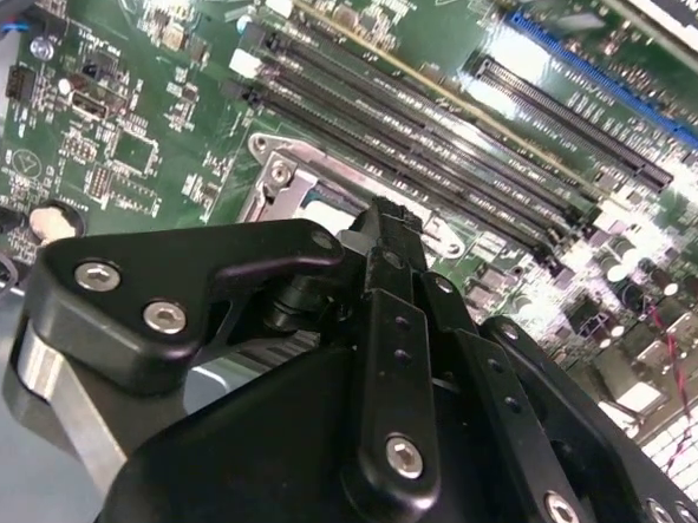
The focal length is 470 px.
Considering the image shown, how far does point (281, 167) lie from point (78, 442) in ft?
0.446

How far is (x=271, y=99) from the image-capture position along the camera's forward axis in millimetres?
178

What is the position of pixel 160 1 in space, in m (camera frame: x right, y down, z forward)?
(-0.068, -0.094, 0.167)

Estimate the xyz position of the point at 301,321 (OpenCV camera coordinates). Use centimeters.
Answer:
(-1.1, 1.4, 10.9)

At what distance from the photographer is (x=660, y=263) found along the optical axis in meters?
0.206

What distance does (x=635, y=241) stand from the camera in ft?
0.662

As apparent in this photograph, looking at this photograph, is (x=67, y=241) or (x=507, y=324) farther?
(x=507, y=324)

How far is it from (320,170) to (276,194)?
21 mm

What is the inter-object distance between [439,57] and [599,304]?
0.135m

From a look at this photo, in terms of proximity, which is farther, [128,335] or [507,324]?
[507,324]

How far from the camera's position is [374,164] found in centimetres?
18.9

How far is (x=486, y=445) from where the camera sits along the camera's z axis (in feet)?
0.252

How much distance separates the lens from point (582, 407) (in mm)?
98

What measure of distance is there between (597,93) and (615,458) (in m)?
0.141

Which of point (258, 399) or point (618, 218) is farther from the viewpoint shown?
point (618, 218)

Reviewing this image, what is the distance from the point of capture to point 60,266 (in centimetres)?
6.8

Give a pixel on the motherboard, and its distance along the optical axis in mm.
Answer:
(641, 246), 203 mm

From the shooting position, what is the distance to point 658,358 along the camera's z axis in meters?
0.213
